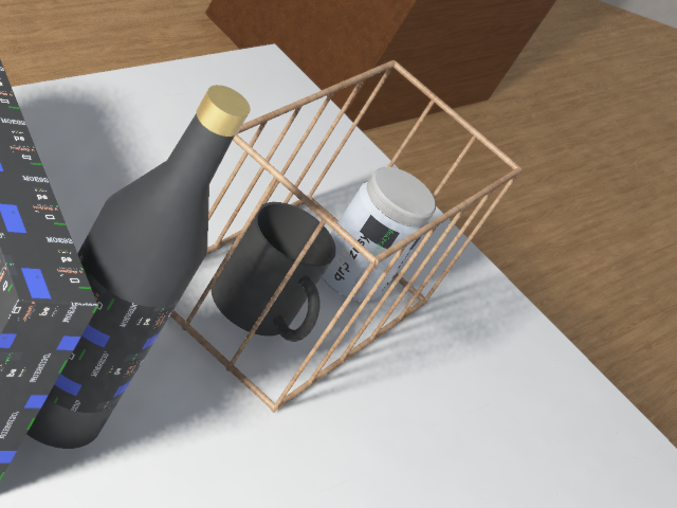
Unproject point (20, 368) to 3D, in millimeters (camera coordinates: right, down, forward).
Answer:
(-197, 71, 996)

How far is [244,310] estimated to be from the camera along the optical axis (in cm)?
133.8

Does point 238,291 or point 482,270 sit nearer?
point 238,291

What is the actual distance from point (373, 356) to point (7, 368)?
1.576 ft

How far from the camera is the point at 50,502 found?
43.66 inches

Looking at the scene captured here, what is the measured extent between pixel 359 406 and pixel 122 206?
0.374 meters

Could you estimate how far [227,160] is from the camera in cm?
152.3

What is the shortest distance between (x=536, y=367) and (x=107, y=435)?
495 mm

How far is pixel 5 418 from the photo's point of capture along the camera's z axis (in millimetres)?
1027

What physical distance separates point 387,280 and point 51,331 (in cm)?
51.6

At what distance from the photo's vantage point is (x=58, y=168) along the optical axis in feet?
4.550

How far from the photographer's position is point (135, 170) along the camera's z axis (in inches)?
56.66

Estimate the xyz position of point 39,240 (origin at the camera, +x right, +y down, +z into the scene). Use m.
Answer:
(-0.186, -0.008, 0.997)

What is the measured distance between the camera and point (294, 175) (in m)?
1.560

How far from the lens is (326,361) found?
1.314 metres
